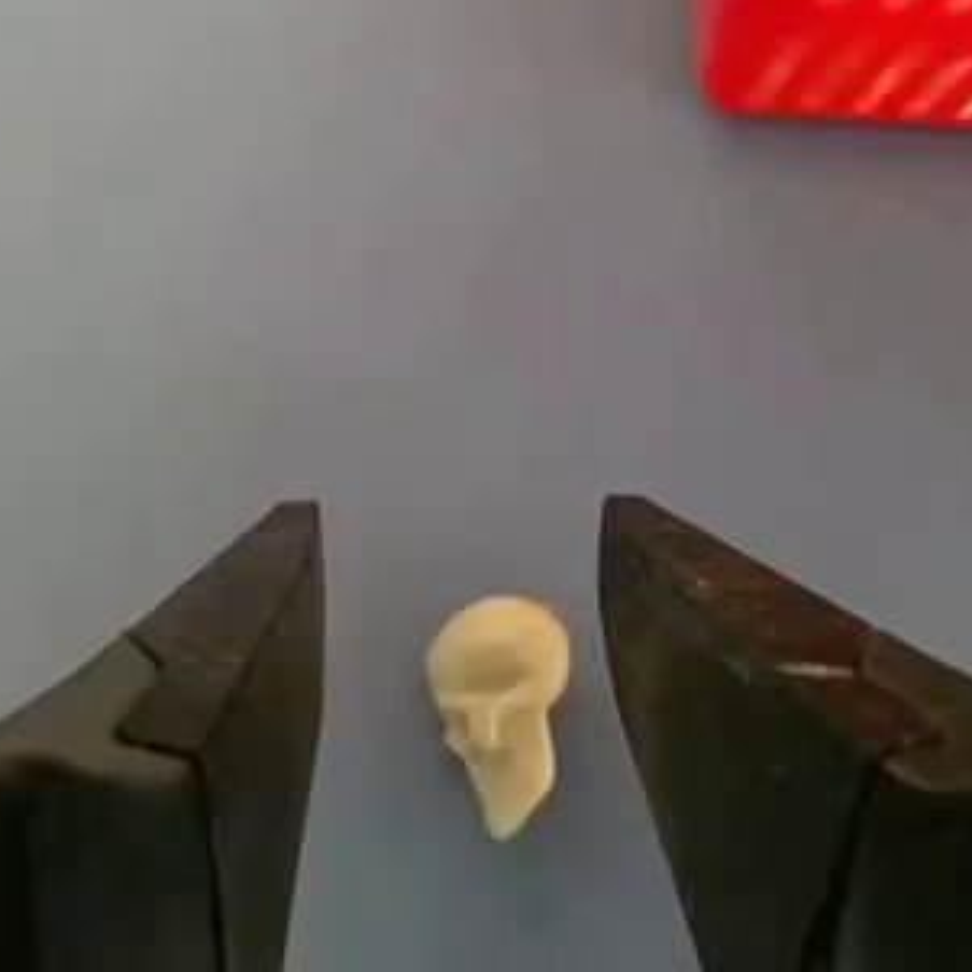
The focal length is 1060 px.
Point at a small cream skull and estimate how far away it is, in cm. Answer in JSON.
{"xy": [502, 644], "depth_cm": 11.6}
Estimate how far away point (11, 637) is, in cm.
12.8
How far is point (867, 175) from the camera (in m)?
0.150
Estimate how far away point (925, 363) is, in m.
0.140
